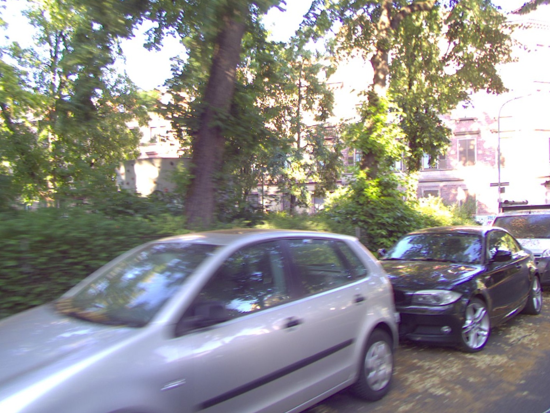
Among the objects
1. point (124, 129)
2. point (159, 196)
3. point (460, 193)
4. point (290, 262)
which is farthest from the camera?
point (460, 193)

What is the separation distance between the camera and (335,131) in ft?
78.1

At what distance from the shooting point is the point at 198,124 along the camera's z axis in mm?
7271

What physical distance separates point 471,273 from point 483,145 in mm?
34012

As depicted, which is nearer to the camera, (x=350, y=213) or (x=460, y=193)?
(x=350, y=213)

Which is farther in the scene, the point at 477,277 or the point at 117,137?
the point at 117,137

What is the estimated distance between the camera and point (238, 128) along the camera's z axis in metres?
6.98

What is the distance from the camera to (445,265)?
5287 mm

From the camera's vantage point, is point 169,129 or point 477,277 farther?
point 169,129

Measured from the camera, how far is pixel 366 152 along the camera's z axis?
11.6 m

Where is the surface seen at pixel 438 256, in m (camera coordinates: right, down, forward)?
(2.22, 0.67, 5.80)

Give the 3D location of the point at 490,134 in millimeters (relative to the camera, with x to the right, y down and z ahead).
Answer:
(17457, -5664, 35155)

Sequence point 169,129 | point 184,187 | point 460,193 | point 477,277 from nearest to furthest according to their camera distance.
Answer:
point 477,277, point 184,187, point 169,129, point 460,193

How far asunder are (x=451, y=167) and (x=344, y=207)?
2798cm

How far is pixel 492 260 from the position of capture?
5562 millimetres

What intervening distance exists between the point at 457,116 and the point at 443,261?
1328 inches

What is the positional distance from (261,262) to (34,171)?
2287cm

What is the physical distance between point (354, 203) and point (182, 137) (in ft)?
16.6

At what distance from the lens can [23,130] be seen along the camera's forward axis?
6.60 m

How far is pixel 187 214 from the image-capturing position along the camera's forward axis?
707 centimetres

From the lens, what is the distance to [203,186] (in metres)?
7.14

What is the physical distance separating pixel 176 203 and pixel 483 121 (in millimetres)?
33717

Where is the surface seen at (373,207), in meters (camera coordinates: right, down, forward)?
(2.47, 0.03, 10.64)
